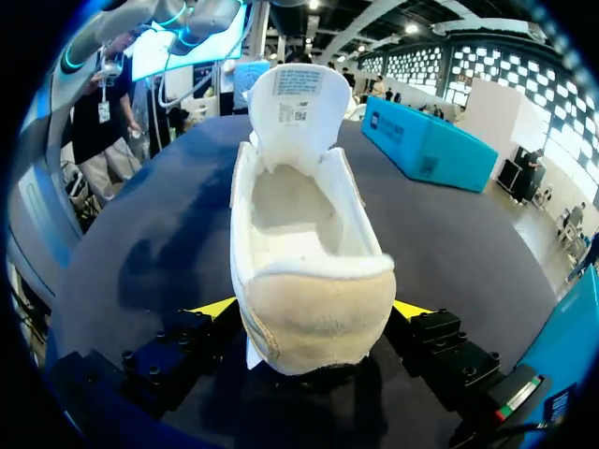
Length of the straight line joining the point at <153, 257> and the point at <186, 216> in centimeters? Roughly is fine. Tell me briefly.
About 8cm apart.
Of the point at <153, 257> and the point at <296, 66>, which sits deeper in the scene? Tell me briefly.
The point at <153, 257>.
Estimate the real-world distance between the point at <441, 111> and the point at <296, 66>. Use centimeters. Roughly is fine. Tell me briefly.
That's roughly 708cm.
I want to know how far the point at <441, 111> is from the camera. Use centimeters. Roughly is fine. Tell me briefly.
448cm from the camera.
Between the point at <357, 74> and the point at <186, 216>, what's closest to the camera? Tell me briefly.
It looks like the point at <186, 216> is nearer.
